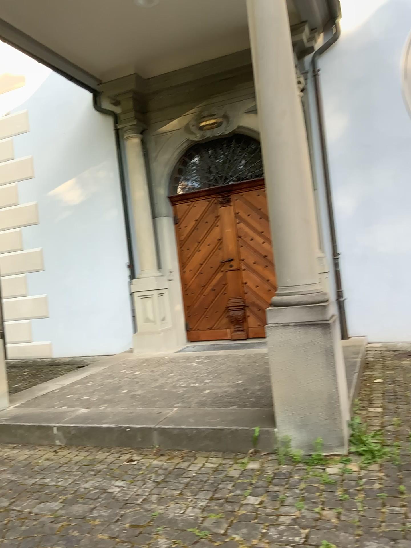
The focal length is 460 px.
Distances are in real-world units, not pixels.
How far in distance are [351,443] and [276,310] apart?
95 centimetres

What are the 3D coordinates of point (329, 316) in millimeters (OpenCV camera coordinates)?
(787, 307, 2863)

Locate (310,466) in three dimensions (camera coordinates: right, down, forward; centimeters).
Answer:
(62, 116, 266)

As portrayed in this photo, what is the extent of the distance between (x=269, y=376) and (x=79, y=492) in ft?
4.46

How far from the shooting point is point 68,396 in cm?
434

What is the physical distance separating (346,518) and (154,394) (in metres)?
2.26

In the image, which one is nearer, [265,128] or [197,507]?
[197,507]

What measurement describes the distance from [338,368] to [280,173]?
1284mm

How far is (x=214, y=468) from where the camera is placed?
279 cm

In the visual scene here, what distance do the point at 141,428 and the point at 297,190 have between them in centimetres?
203

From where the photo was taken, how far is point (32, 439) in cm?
370

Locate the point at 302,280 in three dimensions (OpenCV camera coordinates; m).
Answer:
(0.63, 0.08, 2.93)

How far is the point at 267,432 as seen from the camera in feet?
9.88

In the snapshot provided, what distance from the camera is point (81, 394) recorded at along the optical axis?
4.37 meters

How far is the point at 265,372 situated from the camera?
442 cm

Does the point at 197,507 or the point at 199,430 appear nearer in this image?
the point at 197,507

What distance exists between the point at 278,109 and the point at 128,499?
8.32 feet

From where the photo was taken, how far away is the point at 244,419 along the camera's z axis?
3.18 metres

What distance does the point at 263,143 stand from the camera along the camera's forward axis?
304 cm

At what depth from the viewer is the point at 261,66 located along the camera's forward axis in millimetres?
3006
